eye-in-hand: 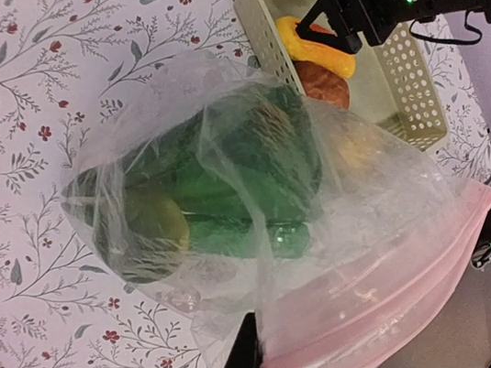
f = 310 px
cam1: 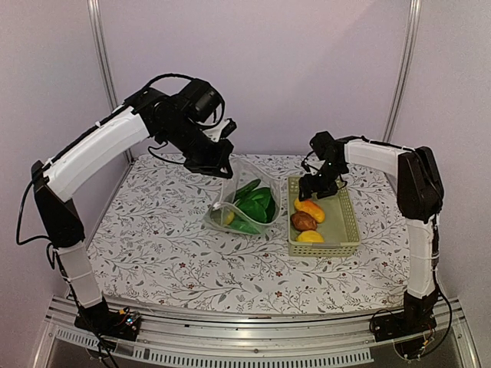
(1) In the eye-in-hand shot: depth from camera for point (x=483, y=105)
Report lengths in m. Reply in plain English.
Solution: Along the camera's viewing axis, point (x=483, y=105) is 0.552 m out.
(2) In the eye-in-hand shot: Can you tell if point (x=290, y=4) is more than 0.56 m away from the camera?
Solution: No.
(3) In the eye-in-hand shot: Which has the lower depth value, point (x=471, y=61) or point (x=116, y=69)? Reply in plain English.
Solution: Between point (x=471, y=61) and point (x=116, y=69), the one more in the foreground is point (x=116, y=69).
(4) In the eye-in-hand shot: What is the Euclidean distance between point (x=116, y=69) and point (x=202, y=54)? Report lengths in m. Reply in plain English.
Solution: From point (x=116, y=69) to point (x=202, y=54) it is 0.104 m.
